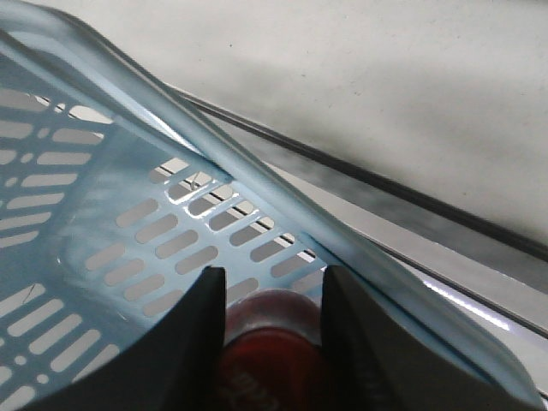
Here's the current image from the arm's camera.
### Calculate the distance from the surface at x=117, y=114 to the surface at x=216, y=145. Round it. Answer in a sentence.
That's roughly 3 centimetres.

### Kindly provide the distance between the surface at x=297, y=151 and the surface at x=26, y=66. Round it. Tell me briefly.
Somewhere around 20 centimetres.

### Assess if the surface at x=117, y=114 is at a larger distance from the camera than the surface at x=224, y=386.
yes

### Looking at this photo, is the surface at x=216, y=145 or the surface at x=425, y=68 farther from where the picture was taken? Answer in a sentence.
The surface at x=425, y=68 sits farther back.

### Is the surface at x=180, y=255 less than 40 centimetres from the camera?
yes

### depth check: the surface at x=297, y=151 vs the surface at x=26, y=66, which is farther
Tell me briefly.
the surface at x=297, y=151

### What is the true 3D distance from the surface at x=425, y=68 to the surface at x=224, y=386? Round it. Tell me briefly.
About 24 centimetres apart.

